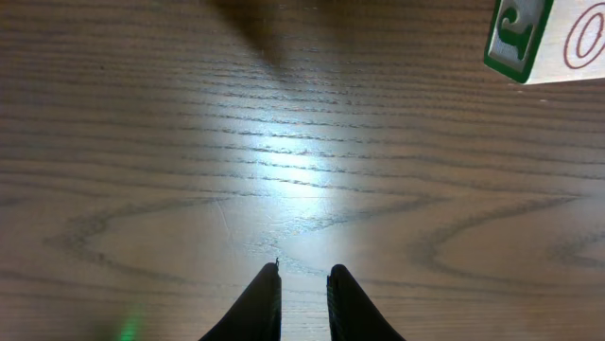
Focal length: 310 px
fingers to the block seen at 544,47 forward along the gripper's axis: 3 cm.
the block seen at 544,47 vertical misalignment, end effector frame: 6 cm up.
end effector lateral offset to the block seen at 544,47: 8 cm to the right.
